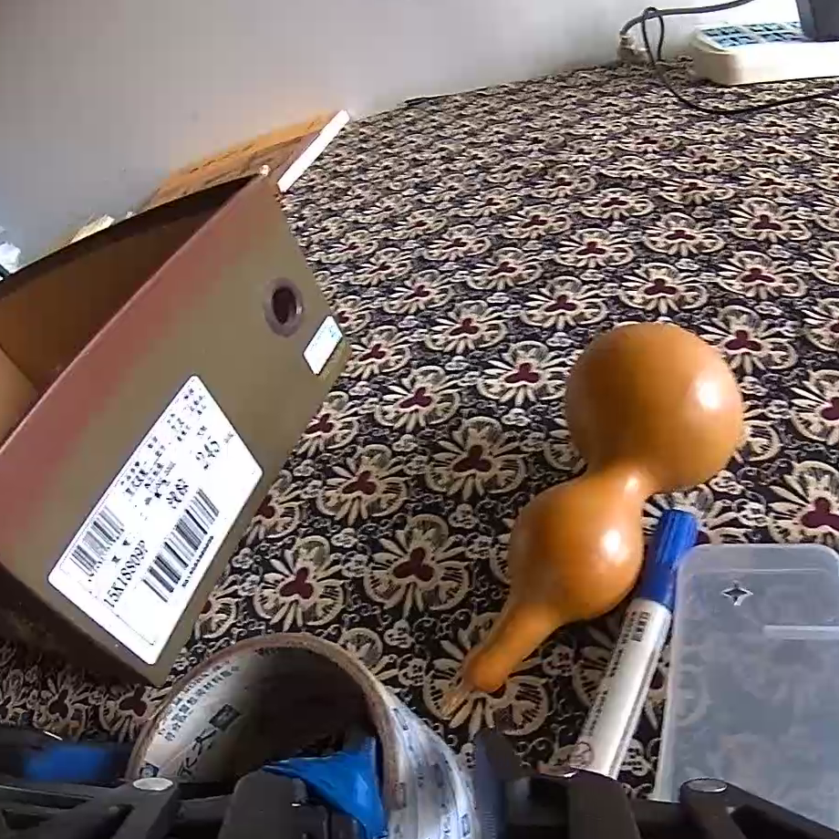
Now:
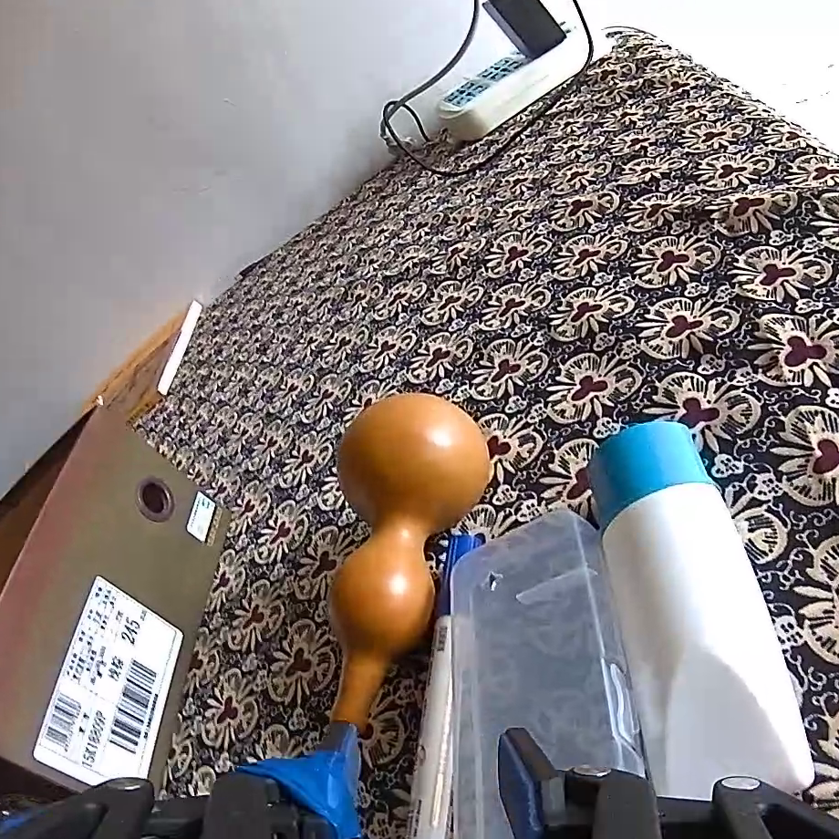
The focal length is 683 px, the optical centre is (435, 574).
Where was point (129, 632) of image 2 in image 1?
[206, 453]
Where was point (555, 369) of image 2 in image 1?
[803, 372]
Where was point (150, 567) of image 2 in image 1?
[253, 384]
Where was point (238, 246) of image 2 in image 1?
[415, 75]
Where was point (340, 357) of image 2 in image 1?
[529, 234]
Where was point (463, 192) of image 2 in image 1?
[703, 130]
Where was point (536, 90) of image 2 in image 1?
[803, 70]
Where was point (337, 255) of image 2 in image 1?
[535, 128]
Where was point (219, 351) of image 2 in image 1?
[363, 170]
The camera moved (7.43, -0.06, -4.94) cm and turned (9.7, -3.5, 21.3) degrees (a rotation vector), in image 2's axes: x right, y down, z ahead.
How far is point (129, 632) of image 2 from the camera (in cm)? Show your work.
In image 1: (206, 453)
Lens distortion: too large to triangulate
Depth by eye ≈ 31.5 cm
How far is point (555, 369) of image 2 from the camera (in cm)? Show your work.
In image 1: (803, 372)
Lens distortion: too large to triangulate
Depth by eye ≈ 28.5 cm
